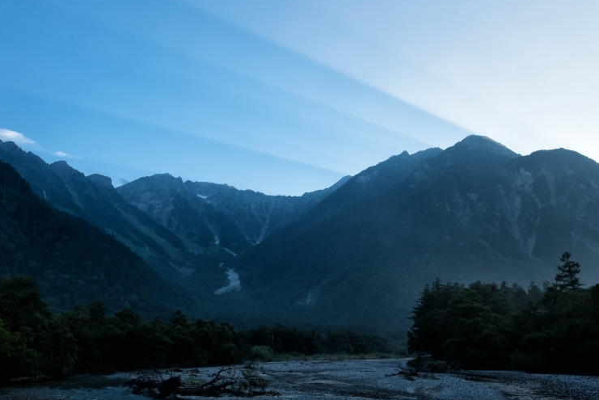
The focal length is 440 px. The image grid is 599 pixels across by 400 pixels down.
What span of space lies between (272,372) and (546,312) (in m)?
46.1

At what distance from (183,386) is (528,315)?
59.6m

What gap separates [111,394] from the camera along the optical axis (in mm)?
42942

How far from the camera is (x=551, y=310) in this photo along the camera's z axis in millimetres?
75270

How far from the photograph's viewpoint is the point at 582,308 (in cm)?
6318

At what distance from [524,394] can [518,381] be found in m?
14.9

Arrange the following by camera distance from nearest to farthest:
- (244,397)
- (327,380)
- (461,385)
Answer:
(244,397)
(461,385)
(327,380)

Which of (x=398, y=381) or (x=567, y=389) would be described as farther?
(x=398, y=381)

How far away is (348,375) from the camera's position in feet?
223

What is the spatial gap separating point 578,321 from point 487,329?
1904cm

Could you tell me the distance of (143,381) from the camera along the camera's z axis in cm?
4762

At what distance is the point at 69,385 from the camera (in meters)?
50.5

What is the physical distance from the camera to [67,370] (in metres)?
62.3

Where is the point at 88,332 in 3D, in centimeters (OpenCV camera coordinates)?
(-3700, 2323, 7371)

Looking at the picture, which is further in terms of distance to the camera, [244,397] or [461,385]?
[461,385]

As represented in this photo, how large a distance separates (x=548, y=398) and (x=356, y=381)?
24.5m

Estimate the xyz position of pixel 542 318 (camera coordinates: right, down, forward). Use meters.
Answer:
(38.11, 18.96, 73.32)

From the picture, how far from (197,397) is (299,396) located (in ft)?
33.9

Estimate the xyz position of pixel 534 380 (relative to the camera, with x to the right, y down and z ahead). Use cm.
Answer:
(2858, 2222, 5641)

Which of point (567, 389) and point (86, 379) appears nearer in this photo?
point (567, 389)

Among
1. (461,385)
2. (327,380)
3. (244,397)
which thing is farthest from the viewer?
(327,380)

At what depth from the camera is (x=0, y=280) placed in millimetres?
63290

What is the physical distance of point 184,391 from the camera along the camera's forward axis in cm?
4542
